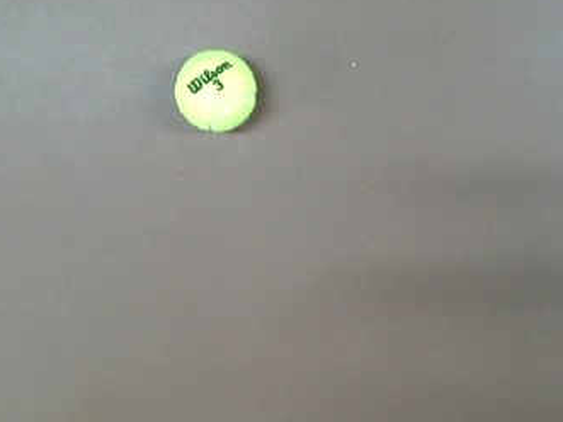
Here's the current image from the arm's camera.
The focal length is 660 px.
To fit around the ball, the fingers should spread 0.070 m.
